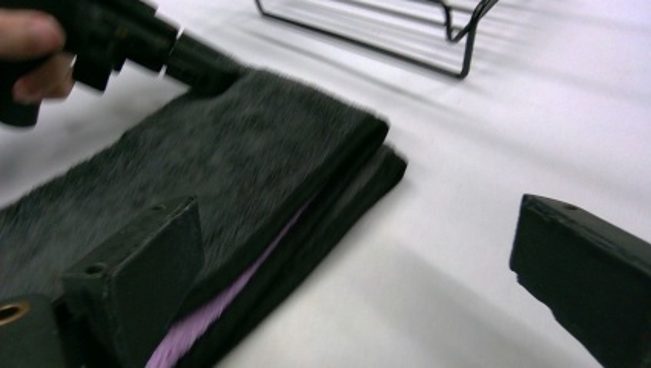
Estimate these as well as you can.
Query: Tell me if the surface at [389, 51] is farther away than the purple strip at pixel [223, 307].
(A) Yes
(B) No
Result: A
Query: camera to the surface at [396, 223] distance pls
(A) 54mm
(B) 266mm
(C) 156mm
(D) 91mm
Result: C
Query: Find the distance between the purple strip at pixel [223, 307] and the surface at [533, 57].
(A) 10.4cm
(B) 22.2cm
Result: B
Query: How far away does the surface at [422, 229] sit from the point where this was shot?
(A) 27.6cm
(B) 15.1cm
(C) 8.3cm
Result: B
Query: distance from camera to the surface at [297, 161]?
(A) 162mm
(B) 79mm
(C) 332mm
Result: A
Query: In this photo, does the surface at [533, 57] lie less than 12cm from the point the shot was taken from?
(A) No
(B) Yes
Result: A
